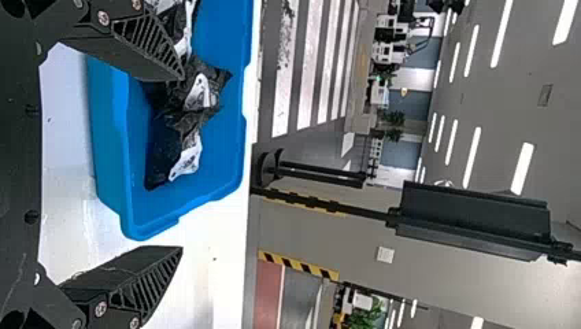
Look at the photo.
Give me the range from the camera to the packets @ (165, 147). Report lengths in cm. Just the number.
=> 37.1
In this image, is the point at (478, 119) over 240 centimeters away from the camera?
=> Yes
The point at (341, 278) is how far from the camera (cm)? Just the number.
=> 264.2
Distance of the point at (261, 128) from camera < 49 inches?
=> No
